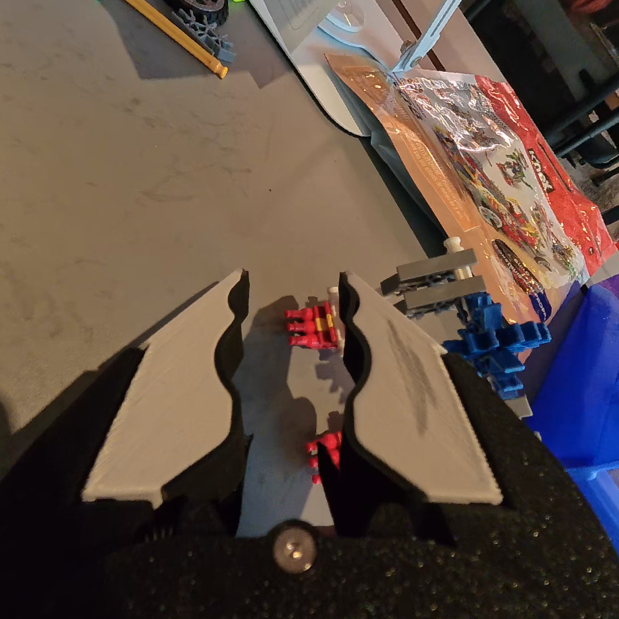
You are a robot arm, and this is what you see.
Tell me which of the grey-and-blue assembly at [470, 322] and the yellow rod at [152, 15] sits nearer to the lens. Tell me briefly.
The grey-and-blue assembly.
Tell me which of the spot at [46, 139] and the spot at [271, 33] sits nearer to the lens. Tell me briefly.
The spot at [46, 139].
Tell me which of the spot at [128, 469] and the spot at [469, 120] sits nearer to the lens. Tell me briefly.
The spot at [128, 469].
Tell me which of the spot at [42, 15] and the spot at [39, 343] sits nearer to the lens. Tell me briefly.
The spot at [39, 343].
